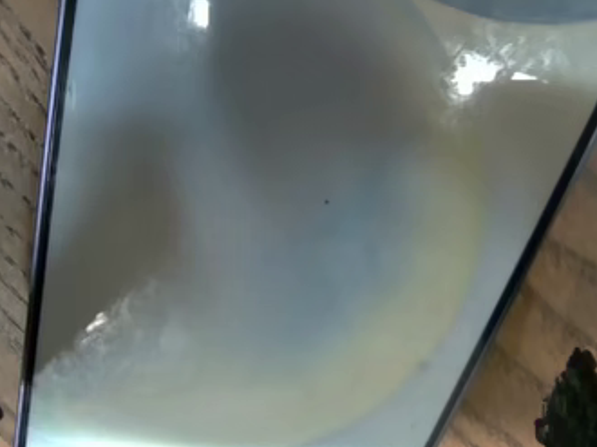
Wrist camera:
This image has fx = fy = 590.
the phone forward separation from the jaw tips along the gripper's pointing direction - 0.9cm
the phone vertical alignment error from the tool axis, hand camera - up by 5.7cm
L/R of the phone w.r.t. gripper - right
